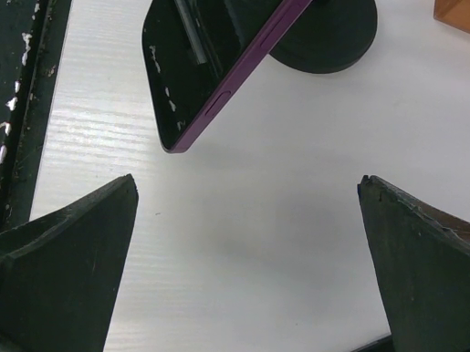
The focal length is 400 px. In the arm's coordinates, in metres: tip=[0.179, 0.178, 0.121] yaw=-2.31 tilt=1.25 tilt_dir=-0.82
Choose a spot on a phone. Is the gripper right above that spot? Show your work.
Phone: pixel (232, 21)
Spot straight below the gripper: (206, 224)
Offset right in the image ≈ -0.016 m (measured parallel to the ground, though from here the point appears right of the landing spot)
Offset up in the image ≈ 0.040 m
Image right, in the arm's axes = (cos(yaw), sin(yaw)) = (cos(-2.31), sin(-2.31)) = (-0.674, -0.739)
Image up, in the arm's axes = (-sin(yaw), cos(yaw)) = (0.739, -0.674)
Move = offset right × image right + offset up × image up = -0.016 × (-0.674, -0.739) + 0.040 × (0.739, -0.674) = (0.040, -0.015) m
Target = tip + move = (0.179, 0.178) + (0.040, -0.015) = (0.219, 0.163) m
Length of the move = √(0.040² + (-0.015)²) = 0.043 m
Lined up (within 0.02 m)? 0.043 ≥ 0.02, so no
